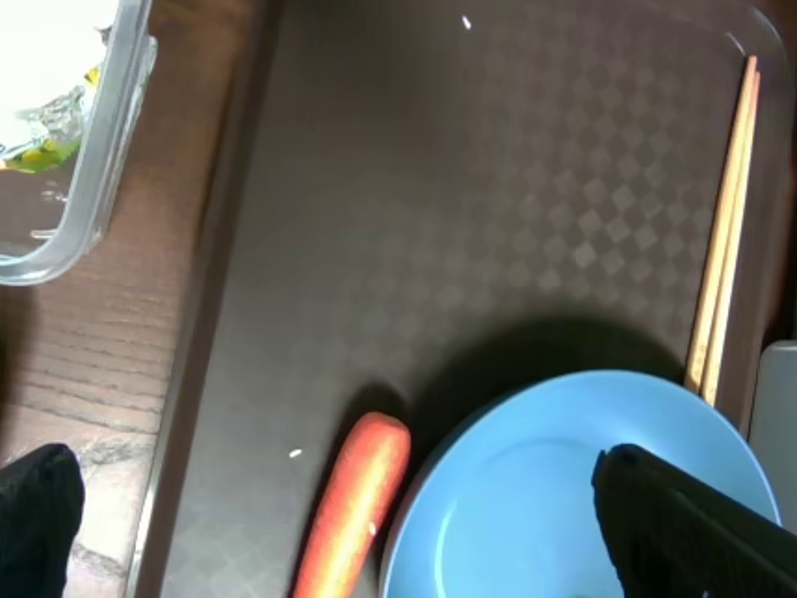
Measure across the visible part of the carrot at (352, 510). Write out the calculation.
Actual span: about 2.9 cm
Edge pixels: (321, 498), (381, 522)
Apparent span = sqrt((381 - 321)^2 + (522 - 498)^2) = 65 px
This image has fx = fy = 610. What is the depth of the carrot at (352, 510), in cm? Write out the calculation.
Distance = focal length * actual span / apparent span = 610 * 2.9 / 65 = 27.2 cm
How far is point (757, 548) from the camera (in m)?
0.062
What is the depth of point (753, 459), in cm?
27.8
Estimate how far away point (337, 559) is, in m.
0.264
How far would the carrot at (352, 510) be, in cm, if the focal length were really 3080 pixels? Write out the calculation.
Distance = focal length * actual span / apparent span = 3080 * 2.9 / 65 = 137.4 cm
